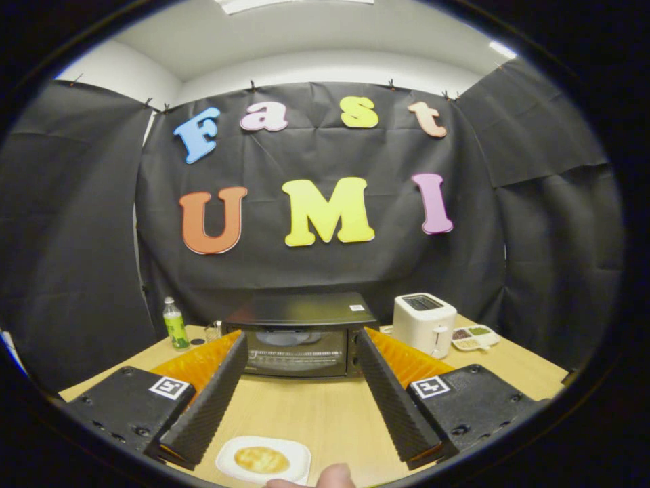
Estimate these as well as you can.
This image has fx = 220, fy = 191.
wooden table in view ... Yes.
